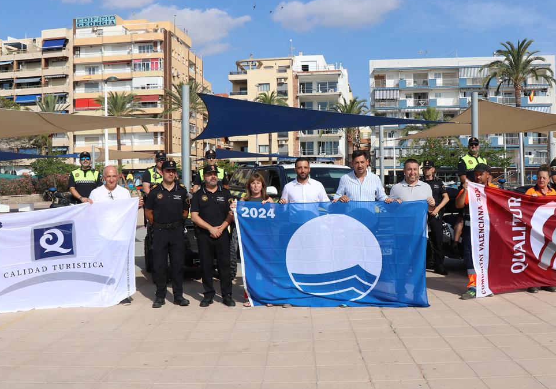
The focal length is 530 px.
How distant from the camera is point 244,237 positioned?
23.6ft

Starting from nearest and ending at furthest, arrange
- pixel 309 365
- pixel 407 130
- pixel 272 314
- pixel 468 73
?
pixel 309 365 → pixel 272 314 → pixel 407 130 → pixel 468 73

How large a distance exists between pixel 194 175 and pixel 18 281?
8.23 meters

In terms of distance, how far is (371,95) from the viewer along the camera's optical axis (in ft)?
254

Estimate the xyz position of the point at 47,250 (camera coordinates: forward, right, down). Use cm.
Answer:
(720, -308, 74)

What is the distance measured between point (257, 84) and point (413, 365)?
7497 centimetres

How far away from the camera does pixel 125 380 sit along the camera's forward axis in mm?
4520

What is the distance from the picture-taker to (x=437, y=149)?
2110 inches

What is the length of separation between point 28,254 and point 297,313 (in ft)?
12.0

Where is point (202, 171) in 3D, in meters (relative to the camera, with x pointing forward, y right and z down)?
(11.36, -1.61, -0.50)

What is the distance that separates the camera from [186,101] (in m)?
9.22

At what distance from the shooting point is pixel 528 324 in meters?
5.80

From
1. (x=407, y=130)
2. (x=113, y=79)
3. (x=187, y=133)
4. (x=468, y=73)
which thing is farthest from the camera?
(x=468, y=73)

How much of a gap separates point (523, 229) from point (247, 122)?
4830 millimetres

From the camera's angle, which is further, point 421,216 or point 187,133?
point 187,133

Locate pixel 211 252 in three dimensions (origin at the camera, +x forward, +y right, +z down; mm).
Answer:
(7160, -898, 779)

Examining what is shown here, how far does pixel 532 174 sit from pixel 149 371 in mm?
71087

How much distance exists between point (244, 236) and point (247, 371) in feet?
8.94

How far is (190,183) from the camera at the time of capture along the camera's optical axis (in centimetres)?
938

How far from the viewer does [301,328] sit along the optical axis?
19.7 feet

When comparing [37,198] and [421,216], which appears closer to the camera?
[421,216]

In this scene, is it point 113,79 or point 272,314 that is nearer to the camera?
point 272,314

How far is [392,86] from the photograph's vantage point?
243ft
